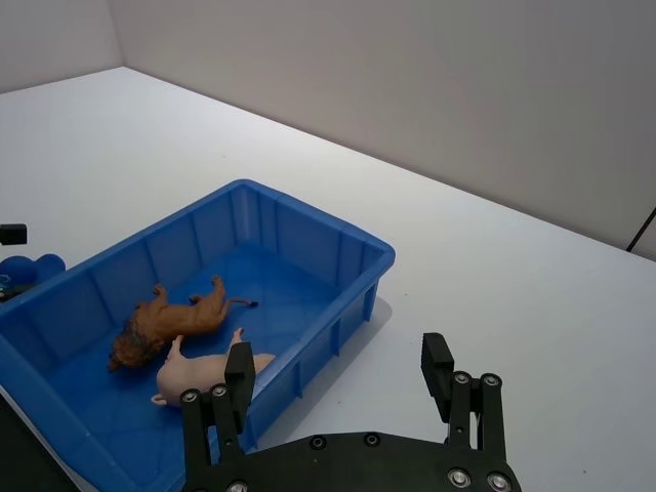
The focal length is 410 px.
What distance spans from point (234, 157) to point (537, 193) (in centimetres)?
40.5

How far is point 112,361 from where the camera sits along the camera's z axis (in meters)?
0.299

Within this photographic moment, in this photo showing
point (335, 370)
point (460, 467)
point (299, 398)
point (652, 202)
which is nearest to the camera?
point (460, 467)

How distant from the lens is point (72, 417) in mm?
212

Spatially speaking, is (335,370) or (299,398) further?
(335,370)

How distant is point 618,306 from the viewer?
38.5 cm

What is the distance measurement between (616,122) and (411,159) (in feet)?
0.784

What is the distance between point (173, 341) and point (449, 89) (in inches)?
16.48

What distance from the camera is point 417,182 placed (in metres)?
0.545

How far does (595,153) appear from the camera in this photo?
1.414ft

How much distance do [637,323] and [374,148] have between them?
0.381 meters

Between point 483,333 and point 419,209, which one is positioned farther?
point 419,209

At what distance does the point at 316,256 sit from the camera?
1.248 ft

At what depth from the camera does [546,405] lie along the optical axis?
30.3 cm

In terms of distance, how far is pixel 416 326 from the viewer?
35.8cm

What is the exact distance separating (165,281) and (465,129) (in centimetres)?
39.2

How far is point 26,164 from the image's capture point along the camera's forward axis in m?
0.543

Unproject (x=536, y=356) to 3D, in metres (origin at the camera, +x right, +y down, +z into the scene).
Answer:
(0.177, 0.093, 0.338)

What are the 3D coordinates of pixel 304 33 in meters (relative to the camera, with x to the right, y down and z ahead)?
(-0.030, -0.303, 0.570)

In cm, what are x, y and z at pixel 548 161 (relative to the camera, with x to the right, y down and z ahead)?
(25.7, -9.8, 46.3)

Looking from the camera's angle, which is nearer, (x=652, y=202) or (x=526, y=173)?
(x=652, y=202)

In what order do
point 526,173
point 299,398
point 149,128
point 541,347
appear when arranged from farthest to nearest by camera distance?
point 149,128, point 526,173, point 541,347, point 299,398

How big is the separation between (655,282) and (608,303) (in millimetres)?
74
